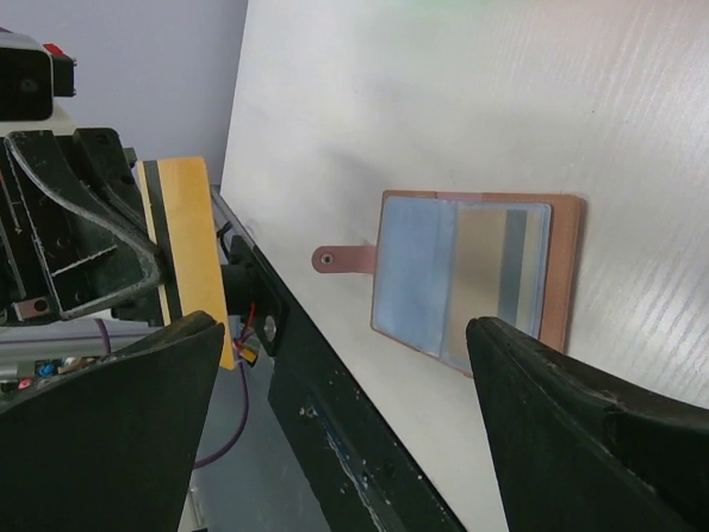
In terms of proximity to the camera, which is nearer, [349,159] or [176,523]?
[176,523]

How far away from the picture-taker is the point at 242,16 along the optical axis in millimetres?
695

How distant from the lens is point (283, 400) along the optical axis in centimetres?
49.7

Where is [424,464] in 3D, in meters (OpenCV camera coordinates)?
(0.045, 0.128, 0.302)

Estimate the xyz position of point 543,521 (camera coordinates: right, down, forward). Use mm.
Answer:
(38, 51, 93)

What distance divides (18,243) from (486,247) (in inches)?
9.88

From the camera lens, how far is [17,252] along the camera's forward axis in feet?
0.805

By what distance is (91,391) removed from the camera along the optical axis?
3.12 inches

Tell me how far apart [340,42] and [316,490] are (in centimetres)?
40.3

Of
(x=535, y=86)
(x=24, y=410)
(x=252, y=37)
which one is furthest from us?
(x=252, y=37)

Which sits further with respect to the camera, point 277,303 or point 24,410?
point 277,303

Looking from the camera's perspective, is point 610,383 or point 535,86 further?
point 535,86

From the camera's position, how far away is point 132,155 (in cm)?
28.6

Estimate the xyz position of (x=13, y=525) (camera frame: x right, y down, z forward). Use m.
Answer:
(-0.045, 0.034, 0.062)

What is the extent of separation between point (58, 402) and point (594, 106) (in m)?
0.223

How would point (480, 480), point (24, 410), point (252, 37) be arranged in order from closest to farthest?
point (24, 410) → point (480, 480) → point (252, 37)

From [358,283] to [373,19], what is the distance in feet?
0.681

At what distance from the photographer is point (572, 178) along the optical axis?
0.706 ft

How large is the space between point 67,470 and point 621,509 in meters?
0.081

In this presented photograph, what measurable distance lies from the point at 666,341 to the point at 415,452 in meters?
0.180

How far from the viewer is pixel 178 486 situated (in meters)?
0.113

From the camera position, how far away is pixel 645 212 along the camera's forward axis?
0.614 feet

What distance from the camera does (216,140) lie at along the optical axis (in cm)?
76.3
